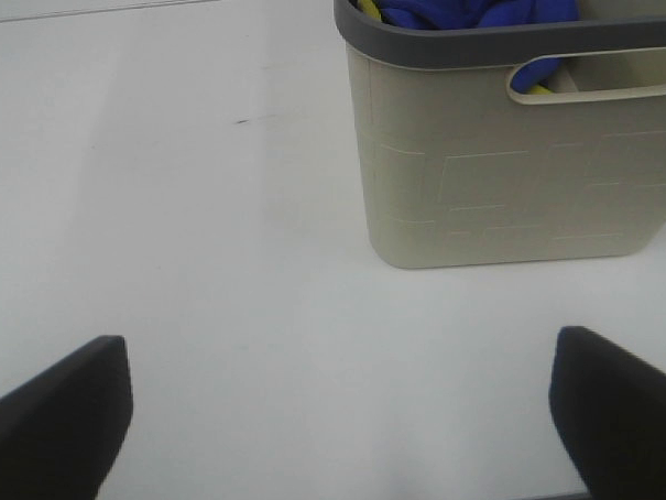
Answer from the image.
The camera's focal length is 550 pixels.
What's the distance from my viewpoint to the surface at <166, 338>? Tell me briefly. Maybe 40.1 centimeters.
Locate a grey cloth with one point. There isn't a grey cloth in this view.
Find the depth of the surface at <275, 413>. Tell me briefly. 36.5 centimeters from the camera.
